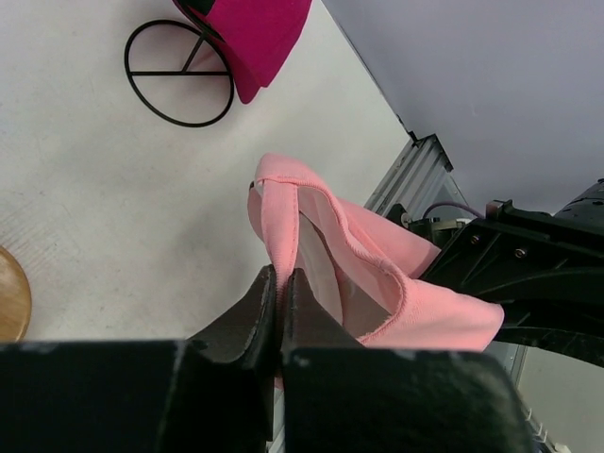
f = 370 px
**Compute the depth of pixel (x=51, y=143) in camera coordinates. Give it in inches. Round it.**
15

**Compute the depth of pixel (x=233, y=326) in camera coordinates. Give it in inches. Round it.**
3

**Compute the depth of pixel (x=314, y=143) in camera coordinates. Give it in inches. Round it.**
24

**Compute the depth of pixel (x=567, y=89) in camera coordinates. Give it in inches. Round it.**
24

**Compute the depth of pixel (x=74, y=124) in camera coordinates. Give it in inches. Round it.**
16

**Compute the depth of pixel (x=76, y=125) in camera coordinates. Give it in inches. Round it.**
16

